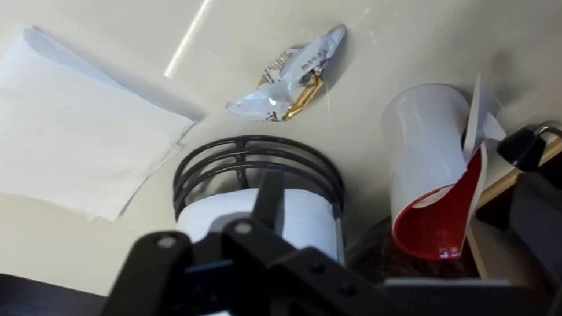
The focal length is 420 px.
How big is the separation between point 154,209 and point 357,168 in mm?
212

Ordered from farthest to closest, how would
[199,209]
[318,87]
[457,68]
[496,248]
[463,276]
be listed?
1. [496,248]
2. [463,276]
3. [199,209]
4. [457,68]
5. [318,87]

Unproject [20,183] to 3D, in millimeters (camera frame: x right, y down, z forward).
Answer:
(-233, 22, 405)

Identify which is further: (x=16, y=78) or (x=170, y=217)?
(x=170, y=217)

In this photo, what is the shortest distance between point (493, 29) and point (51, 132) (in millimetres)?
354

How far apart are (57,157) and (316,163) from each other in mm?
225

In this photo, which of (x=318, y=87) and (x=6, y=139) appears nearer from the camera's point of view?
(x=318, y=87)

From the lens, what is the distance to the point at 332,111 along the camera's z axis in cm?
35.2

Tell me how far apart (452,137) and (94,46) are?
260 mm

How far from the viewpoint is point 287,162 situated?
37.7 centimetres

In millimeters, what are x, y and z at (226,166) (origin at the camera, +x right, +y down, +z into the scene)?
(-45, 7, 361)

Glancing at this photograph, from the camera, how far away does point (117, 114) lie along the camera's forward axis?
34.9cm

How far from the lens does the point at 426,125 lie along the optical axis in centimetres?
29.7

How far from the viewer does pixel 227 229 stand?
11.6 centimetres

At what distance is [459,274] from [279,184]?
12.76 inches

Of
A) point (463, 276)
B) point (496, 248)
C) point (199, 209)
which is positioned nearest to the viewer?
point (199, 209)

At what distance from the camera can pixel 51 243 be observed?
0.499 metres

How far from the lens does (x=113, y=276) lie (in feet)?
1.812

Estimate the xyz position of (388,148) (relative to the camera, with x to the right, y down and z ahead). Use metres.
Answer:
(0.086, -0.008, 0.333)

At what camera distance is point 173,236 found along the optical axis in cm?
11.2

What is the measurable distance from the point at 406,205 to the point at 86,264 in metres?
0.415

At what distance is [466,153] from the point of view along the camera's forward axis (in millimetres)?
274
